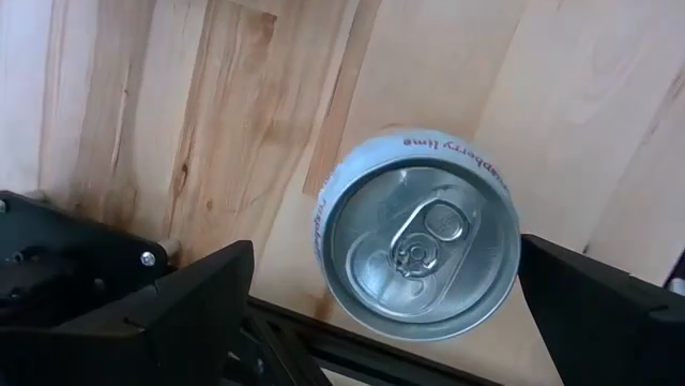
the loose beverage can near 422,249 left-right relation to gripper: right
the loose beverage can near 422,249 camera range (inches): 4
